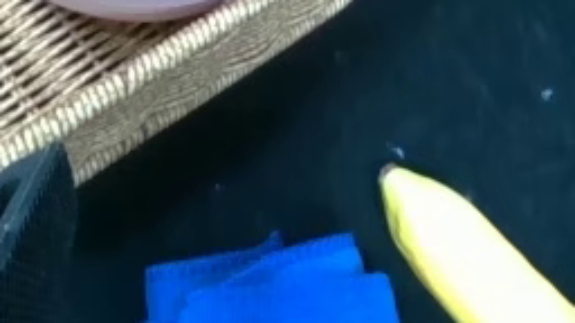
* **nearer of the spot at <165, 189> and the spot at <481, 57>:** the spot at <165, 189>
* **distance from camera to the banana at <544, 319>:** 10.5 inches
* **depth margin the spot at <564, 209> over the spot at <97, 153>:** 1.7 inches
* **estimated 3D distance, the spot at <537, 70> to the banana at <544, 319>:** 4.6 inches
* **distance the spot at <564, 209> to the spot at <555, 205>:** 0.2 inches
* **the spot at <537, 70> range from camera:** 12.9 inches
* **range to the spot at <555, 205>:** 12.2 inches
